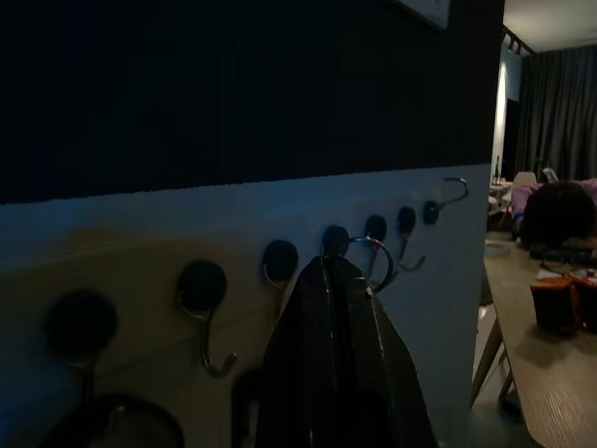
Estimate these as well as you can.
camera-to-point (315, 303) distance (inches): 3
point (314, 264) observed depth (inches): 4
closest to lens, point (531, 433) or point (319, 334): point (319, 334)
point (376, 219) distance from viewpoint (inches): 11
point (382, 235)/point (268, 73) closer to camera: point (268, 73)
